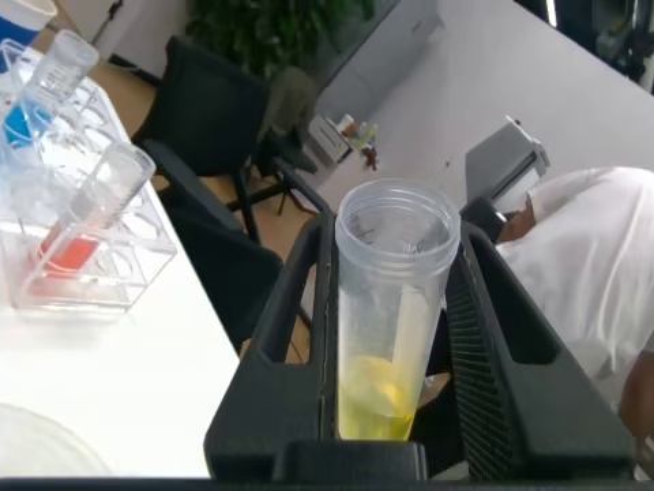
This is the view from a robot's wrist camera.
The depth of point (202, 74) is 0.913 metres.
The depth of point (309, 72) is 3.035 metres.
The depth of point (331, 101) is 3.346 metres.
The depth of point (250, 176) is 3.044 metres.
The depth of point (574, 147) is 2.742 metres.
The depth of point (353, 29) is 2.973 metres.
